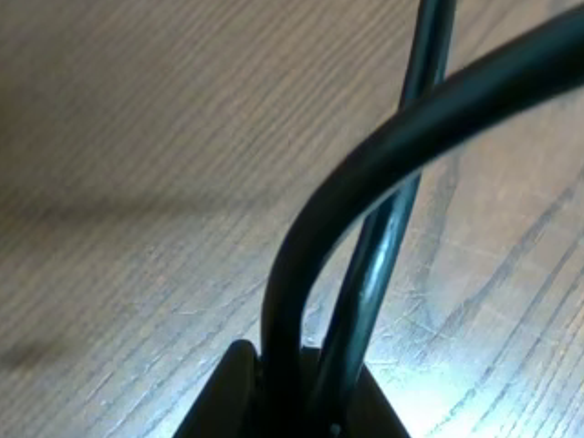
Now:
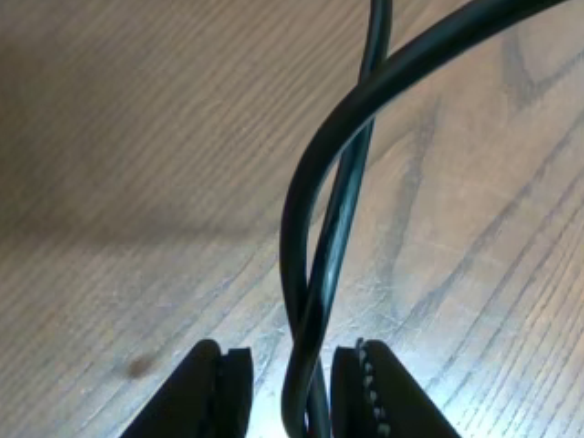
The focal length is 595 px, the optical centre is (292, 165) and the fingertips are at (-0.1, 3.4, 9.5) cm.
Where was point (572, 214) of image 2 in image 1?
out of view
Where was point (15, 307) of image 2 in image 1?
[33, 314]
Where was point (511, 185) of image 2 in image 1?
[553, 186]
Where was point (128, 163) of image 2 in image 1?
[151, 162]
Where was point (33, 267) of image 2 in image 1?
[52, 272]
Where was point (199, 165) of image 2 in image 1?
[226, 164]
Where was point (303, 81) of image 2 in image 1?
[335, 75]
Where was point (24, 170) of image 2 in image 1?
[42, 169]
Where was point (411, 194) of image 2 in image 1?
[448, 195]
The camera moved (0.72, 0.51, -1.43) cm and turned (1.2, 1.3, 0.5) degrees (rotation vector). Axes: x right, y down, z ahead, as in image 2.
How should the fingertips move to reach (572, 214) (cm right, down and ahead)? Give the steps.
Same point in image 1: out of view, so can't triangulate
Estimated depth ≈ 30.0 cm
Right of the camera = (x − centre x) × depth ÷ focal length = (572 − 292) × 30.0 ÷ 595 = 14.1 cm
Down from the camera = (y − centre y) × depth ÷ focal length = (214 − 165) × 30.0 ÷ 595 = 2.5 cm
From the fingertips = (right, down, depth) − fingertips = (14.1, 2.5, 30.0) − (-0.1, 3.4, 9.5) = (14.2, -0.9, 20.5) cm
Between the fingers? no
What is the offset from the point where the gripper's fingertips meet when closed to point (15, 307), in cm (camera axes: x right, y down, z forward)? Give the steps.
Same point in image 1: (33, 314)
Lens distortion: small
With the camera's turn undone = (33, 314) rotated by (-1.2, -1.3, -0.5) degrees = (17, 331)
Disparity in y = 331 − 307 = 24 px
Pixels from centre = 331 − 165 = 166 px
Depth = (focal length × move down − pixels from centre × move ahead) ÷ disparity = (595 × 0.51 − 166 × (-1.43)) ÷ 24 = (303.45 − (-237.38)) ÷ 24 = 540.83 ÷ 24 = 22.5 cm
Right of the camera = (x − centre x) × depth ÷ focal length = (15 − 292) × 22.5 ÷ 595 = -10.5 cm
Down from the camera = (y − centre y) × depth ÷ focal length = (307 − 165) × 22.5 ÷ 595 = 5.4 cm
From the fingertips = (right, down, depth) − fingertips = (-10.5, 5.4, 22.5) − (-0.1, 3.4, 9.5) = (-10.4, 2.0, 13.0) cm
Between the fingers? no
